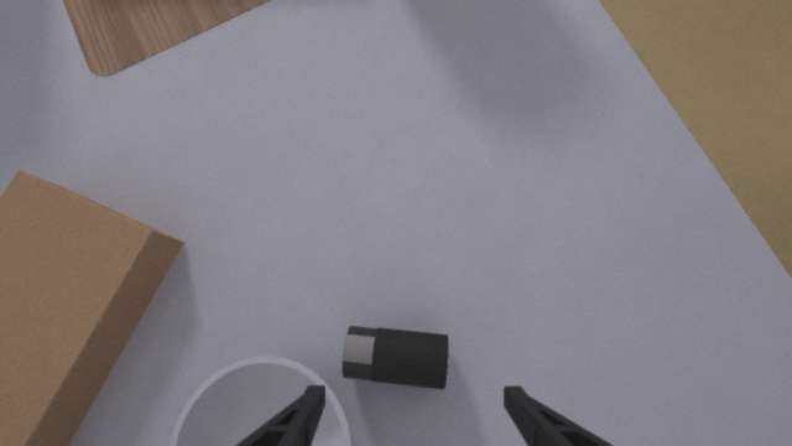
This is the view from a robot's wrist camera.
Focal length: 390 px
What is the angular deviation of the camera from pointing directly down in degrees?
15 deg
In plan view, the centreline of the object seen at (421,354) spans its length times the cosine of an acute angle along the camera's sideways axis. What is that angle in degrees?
6 deg
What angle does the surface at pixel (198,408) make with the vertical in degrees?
22 deg
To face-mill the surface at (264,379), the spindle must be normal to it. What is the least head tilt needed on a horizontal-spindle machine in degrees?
45 deg
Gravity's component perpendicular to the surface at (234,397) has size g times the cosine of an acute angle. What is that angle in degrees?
43 deg
